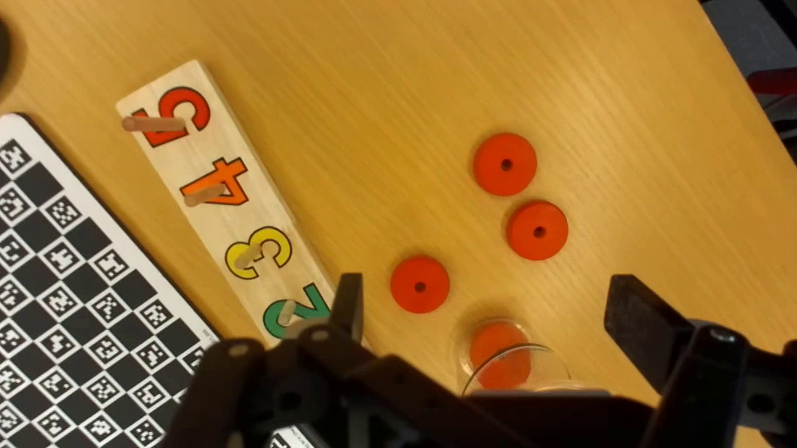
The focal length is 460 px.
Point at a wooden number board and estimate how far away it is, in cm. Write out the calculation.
Position in the image: (249, 205)
Endpoints: (154, 81), (307, 318)
Apparent span = √((307 − 154)² + (318 − 81)²) = 282 px
Real span ≈ 16.1 cm
Depth = focal length × real span / apparent span = 460 × 16.1 / 282 = 26.3 cm
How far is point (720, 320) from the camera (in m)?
0.300
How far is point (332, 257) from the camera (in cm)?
28.6
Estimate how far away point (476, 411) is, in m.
0.080
